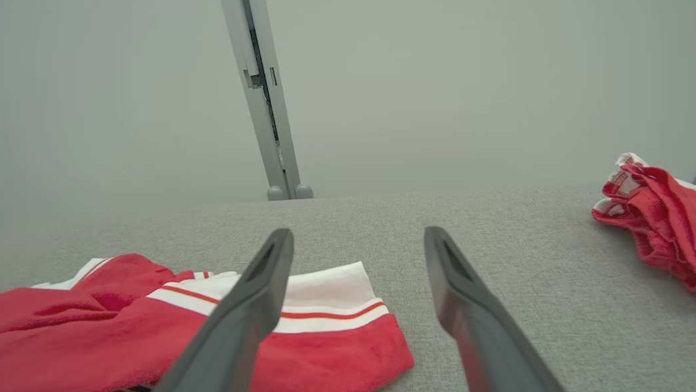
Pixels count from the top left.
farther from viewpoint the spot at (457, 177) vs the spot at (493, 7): spot at (457, 177)
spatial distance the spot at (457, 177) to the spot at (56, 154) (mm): 959
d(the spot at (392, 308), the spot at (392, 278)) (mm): 33
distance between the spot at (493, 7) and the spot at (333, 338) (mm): 645
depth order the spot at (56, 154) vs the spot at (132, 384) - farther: spot at (56, 154)
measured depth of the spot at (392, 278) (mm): 274
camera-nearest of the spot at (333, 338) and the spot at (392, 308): spot at (333, 338)
